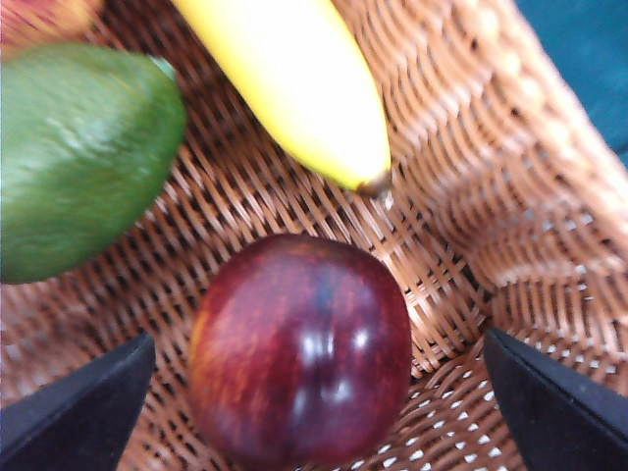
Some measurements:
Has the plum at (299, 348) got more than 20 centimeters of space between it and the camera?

no

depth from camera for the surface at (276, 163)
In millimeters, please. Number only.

170

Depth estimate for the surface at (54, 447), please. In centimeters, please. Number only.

8.4

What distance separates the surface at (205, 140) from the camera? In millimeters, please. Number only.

169

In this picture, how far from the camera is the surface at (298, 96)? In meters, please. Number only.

0.125

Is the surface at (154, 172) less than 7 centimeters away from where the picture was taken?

no

